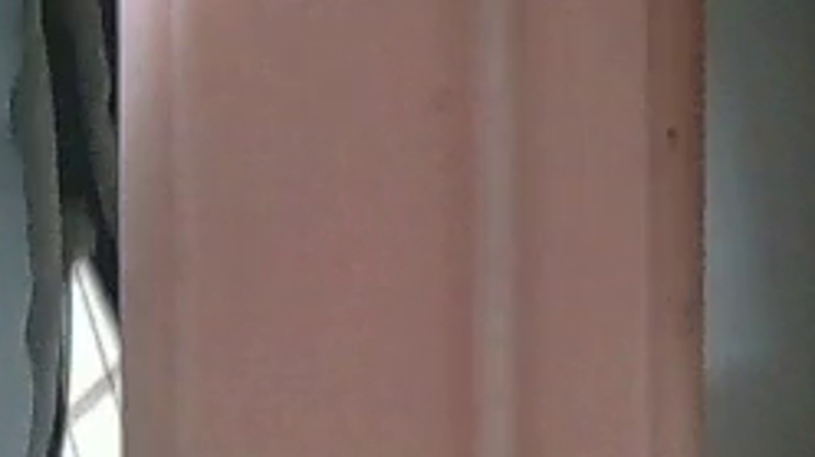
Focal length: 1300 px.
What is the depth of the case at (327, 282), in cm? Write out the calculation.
True size ≈ 2.7 cm
Opposite edges: (126, 282), (698, 282)
Apparent size = 698 − 126 = 572 px
Depth = focal length × true size ÷ apparent size = 1300 × 2.7 ÷ 572 = 6.1 cm
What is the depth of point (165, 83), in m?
0.060
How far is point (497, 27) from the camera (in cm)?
5.9
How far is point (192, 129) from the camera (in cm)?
5.9
